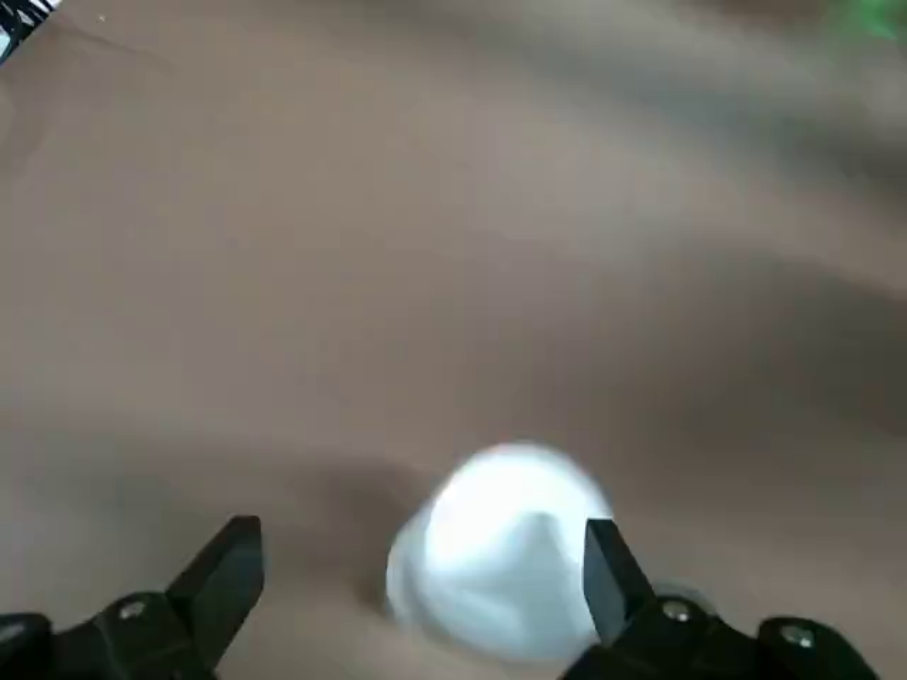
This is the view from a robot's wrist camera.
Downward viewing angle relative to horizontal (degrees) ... 61
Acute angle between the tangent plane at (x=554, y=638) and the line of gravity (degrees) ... 69
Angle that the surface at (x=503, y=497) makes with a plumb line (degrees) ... 85
